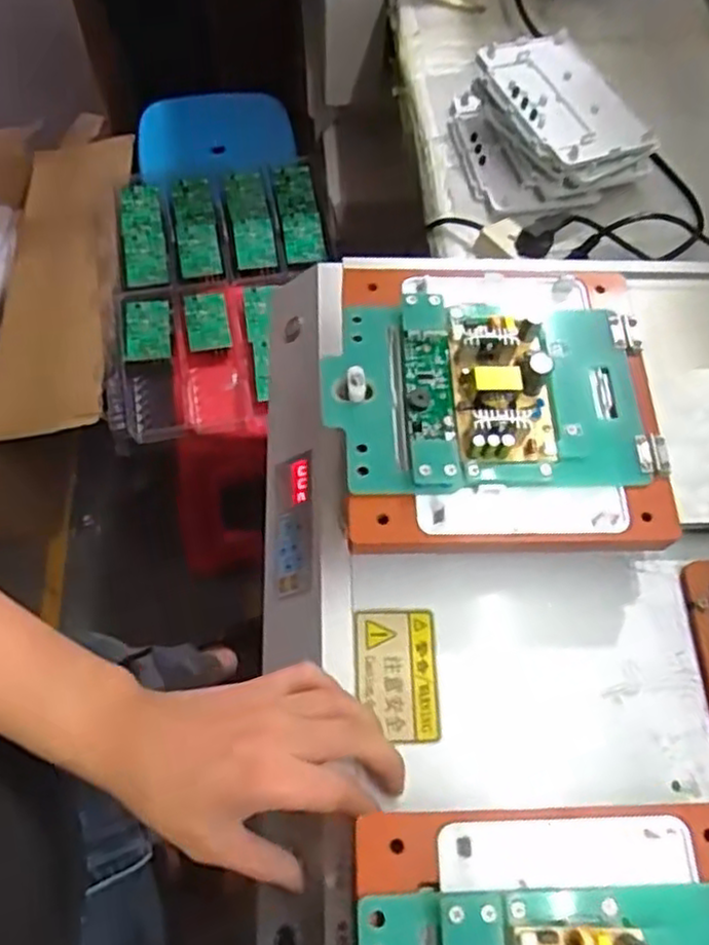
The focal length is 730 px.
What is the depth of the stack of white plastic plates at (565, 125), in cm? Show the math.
Edge pixels: (449, 134), (653, 135)
Physical size ~ 23.0 cm
Size in the image = sqrt((653 - 449)**2 + (135 - 134)**2) = 204 px
Distance = focal length * physical size / size in the image = 730 * 23.0 / 204 = 82.3 cm
